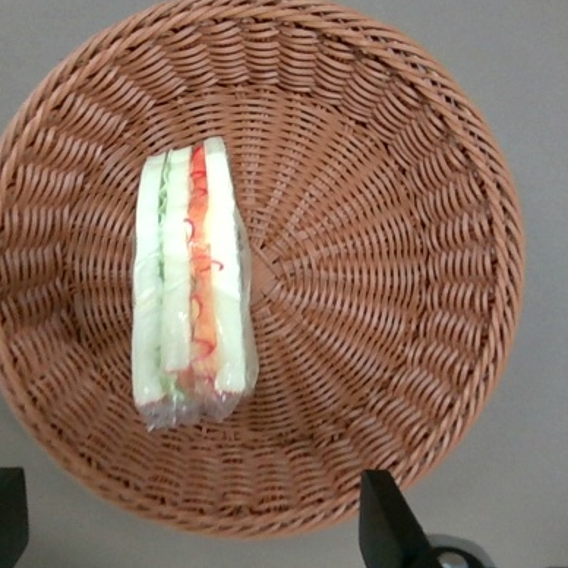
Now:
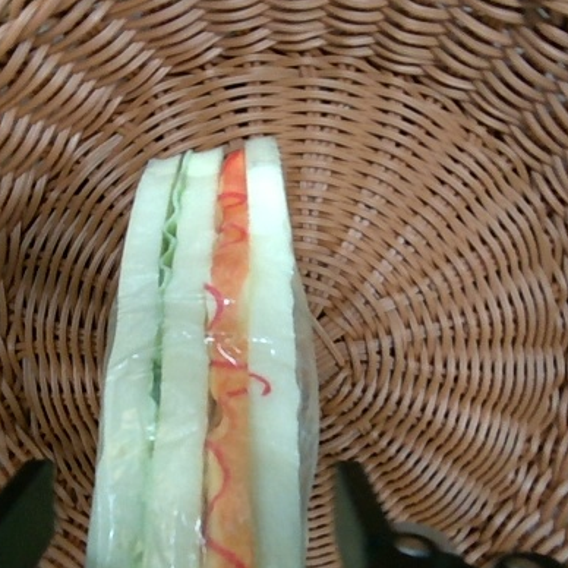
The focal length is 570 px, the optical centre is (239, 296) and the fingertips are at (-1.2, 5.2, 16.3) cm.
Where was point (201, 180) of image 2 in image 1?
[179, 165]
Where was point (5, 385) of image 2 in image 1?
[63, 314]
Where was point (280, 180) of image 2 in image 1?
[225, 161]
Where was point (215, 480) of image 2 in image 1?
[196, 310]
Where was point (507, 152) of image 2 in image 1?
[370, 135]
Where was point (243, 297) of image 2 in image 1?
[206, 222]
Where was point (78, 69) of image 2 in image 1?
[101, 106]
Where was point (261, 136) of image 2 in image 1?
[214, 137]
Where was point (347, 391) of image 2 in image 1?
[284, 295]
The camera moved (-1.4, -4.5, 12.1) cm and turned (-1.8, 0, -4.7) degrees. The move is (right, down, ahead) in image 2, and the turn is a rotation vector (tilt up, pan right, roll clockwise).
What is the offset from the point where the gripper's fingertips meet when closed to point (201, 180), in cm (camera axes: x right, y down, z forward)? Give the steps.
Same point in image 1: (179, 165)
Lens distortion: small
Without the rotation = (179, 165) rotated by (1.8, 0, 4.7) degrees = (190, 141)
Shift in y = 141 - 180 = -39 px
Pixels from centre = 141 - 296 = -155 px
Depth = (focal length × move down - pixels from centre × move ahead) / shift = (570 × (-4.5) - (-155) × 12.1) / (-39) = (-2565 - (-1875.5)) / (-39) = -689.5 / (-39) = 17.7 cm
Right of the camera = (x - centre x) × depth / focal length = (201 - 239) × 17.7 / 570 = -1.2 cm
Down from the camera = (y - centre y) × depth / focal length = (180 - 296) × 17.7 / 570 = -3.6 cm
From the fingertips = (right, down, depth) - fingertips = (-1.2, -3.6, 17.7) - (-1.2, 5.2, 16.3) = (0.0, -8.8, 1.4) cm
Would the fingertips close on that exact spot? no
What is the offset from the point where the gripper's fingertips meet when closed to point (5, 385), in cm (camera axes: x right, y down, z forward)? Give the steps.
Same point in image 1: (63, 314)
Lens distortion: small
Without the rotation = (63, 314) rotated by (1.8, 0, 4.7) degrees = (63, 282)
Shift in y = 282 - 385 = -103 px
Pixels from centre = 282 - 296 = -14 px
Depth = (focal length × move down - pixels from centre × move ahead) / shift = (570 × (-4.5) - (-14) × 12.1) / (-103) = (-2565 - (-169.4)) / (-103) = -2395.6 / (-103) = 23.3 cm
Right of the camera = (x - centre x) × depth / focal length = (5 - 239) × 23.3 / 570 = -9.6 cm
Down from the camera = (y - centre y) × depth / focal length = (385 - 296) × 23.3 / 570 = 3.6 cm
From the fingertips = (right, down, depth) - fingertips = (-9.6, 3.6, 23.3) - (-1.2, 5.2, 16.3) = (-8.4, -1.6, 7.0) cm
Would the fingertips close on that exact spot? no
